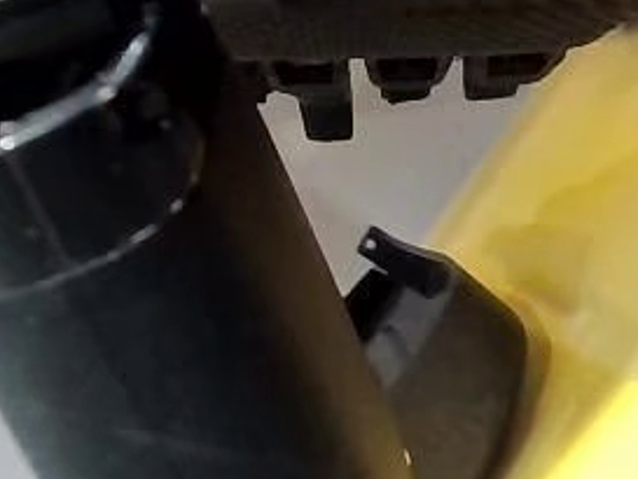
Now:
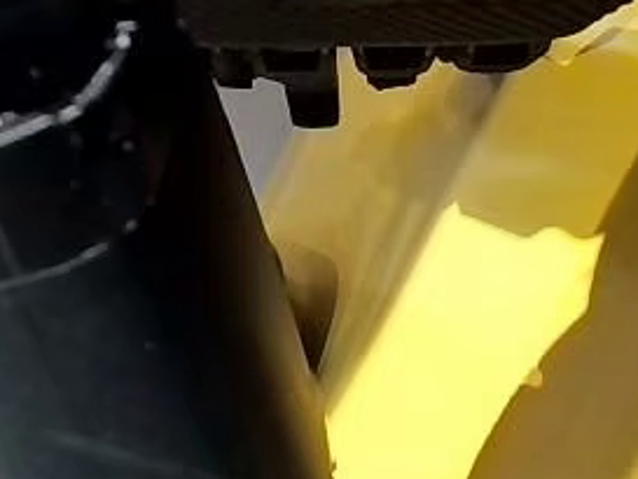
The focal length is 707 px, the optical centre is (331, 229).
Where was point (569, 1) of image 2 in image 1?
on the gripper
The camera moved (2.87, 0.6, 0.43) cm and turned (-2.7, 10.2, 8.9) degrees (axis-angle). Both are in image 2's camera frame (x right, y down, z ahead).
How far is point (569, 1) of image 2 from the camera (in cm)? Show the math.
Match in image 1: it moves with the camera, so can't triangulate
Depth by eye ≈ 6.2 cm
